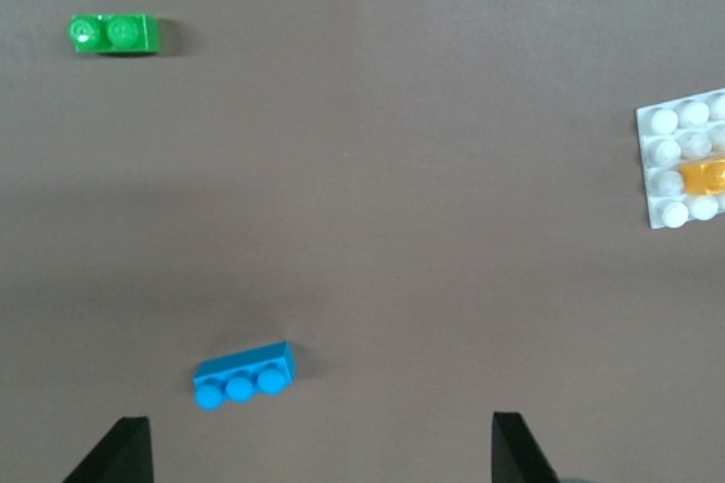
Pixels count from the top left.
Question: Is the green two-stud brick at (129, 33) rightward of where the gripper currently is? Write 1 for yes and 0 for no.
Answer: 0

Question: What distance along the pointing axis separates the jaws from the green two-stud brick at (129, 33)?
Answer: 13.4 inches

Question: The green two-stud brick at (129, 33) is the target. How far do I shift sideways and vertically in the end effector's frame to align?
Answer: 7.4 inches to the left, 7.1 inches up

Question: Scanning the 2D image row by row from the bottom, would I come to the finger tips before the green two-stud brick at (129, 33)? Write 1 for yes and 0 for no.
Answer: 1

